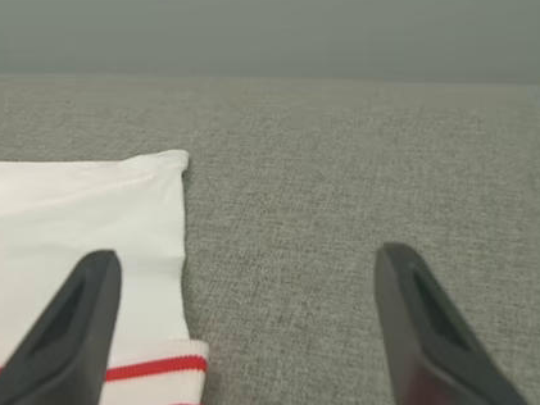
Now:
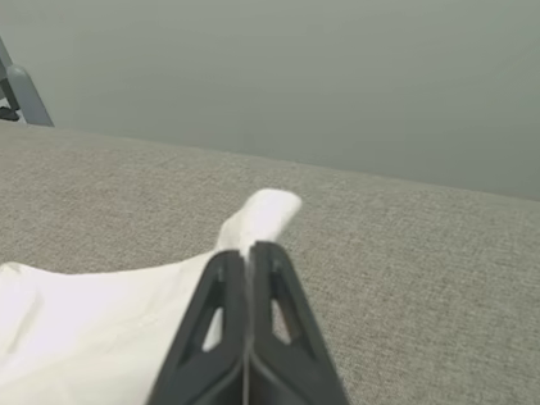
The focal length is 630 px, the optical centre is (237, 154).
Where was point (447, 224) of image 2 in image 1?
[267, 84]
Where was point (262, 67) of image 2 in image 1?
[102, 21]
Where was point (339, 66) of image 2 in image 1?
[175, 10]
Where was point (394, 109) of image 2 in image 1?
[229, 48]
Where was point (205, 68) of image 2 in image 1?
[46, 29]
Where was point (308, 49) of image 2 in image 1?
out of view
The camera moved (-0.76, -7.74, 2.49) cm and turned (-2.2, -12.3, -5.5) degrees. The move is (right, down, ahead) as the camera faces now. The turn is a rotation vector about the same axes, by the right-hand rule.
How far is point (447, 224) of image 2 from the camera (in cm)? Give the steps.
Same point in image 1: (267, 84)
Lens distortion: small
Without the rotation = (267, 84) rotated by (2.2, 12.3, 5.5) degrees = (415, 66)
Shift in y = 66 - 224 = -158 px
Pixels from centre = 66 - 154 = -88 px
Depth = (focal length · move down - pixels from centre · move ahead) / shift = (630 · (-7.74) - (-88) · 2.49) / (-158) = (-4876.2 - (-219.12)) / (-158) = -4657.08 / (-158) = 29.5 cm
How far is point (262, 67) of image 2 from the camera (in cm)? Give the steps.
Same point in image 1: (102, 21)
Lens distortion: small
Without the rotation = (102, 21) rotated by (2.2, 12.3, 5.5) degrees = (253, -7)
Shift in y = -7 - 67 = -74 px
Pixels from centre = -7 - 154 = -161 px
Depth = (focal length · move down - pixels from centre · move ahead) / shift = (630 · (-7.74) - (-161) · 2.49) / (-74) = (-4876.2 - (-400.89)) / (-74) = -4475.31 / (-74) = 60.5 cm
